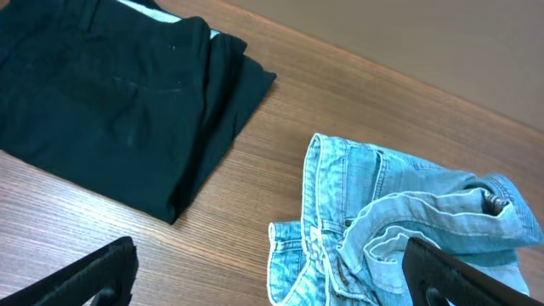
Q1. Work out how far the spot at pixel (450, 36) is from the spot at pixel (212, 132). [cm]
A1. I'd say 37 centimetres.

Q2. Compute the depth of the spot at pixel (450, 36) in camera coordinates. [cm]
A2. Roughly 40 centimetres from the viewpoint.

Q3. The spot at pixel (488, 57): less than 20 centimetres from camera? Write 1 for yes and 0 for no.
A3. 0

